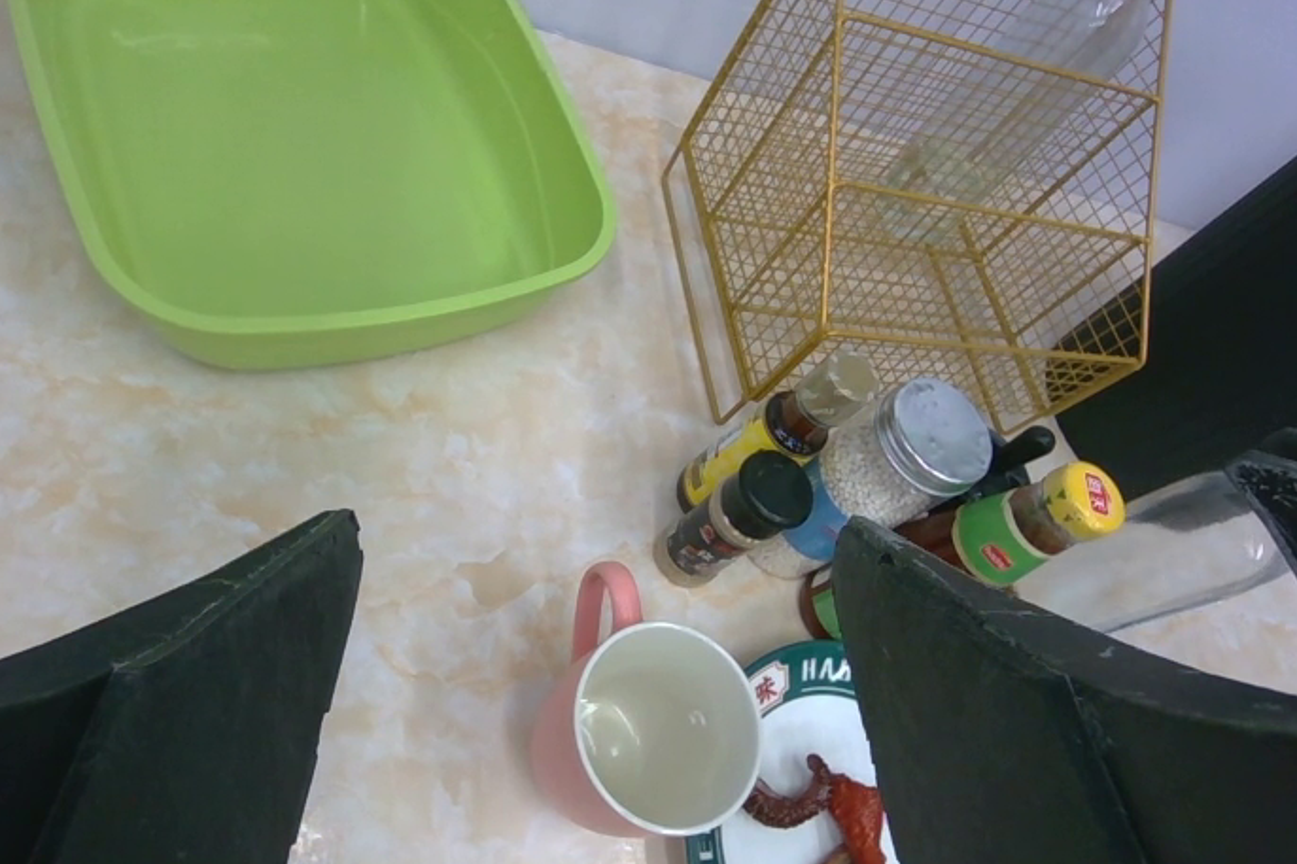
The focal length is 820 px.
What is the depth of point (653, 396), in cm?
52.4
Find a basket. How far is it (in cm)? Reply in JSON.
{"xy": [989, 299], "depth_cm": 65.8}
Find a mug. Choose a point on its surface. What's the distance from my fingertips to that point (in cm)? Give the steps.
Where the fingertips would meet: at (588, 537), depth ≈ 14.9 cm
Mug: at (643, 742), depth ≈ 39.8 cm
Ahead = object depth - fingertip depth = 39.8 - 14.9 = 24.9 cm
Right of the fingertips ≈ 2.7 cm
Down from the fingertips ≈ 13.2 cm
Straight-line distance = sqrt(ahead^2 + right^2 + down^2) = sqrt(24.9^2 + 2.7^2 + 13.2^2) = 28.3 cm
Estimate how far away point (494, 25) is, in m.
0.541
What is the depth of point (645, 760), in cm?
39.0
